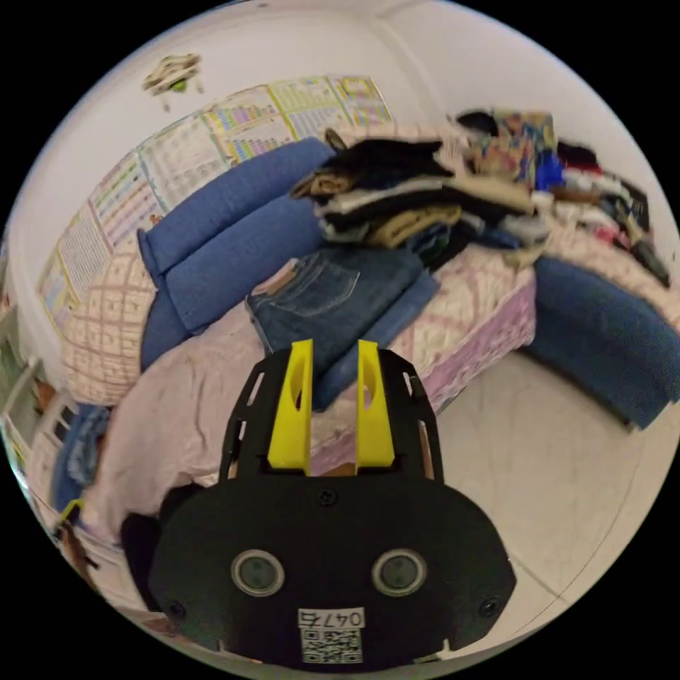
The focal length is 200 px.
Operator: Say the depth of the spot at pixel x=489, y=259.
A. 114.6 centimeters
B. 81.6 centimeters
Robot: B. 81.6 centimeters
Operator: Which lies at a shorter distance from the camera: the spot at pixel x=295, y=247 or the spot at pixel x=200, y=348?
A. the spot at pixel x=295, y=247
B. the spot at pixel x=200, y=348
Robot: B. the spot at pixel x=200, y=348
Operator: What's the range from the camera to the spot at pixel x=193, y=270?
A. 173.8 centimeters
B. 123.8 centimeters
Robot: B. 123.8 centimeters
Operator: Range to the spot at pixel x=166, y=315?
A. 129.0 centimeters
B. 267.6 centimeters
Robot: A. 129.0 centimeters
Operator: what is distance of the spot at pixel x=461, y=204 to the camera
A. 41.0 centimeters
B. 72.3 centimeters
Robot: B. 72.3 centimeters
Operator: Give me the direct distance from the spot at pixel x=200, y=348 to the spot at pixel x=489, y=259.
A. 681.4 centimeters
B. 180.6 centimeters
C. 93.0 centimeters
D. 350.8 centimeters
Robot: B. 180.6 centimeters
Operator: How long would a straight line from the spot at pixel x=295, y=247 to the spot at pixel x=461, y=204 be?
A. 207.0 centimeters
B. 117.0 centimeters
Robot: B. 117.0 centimeters
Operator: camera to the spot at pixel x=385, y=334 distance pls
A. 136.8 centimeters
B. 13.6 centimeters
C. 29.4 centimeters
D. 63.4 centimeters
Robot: D. 63.4 centimeters
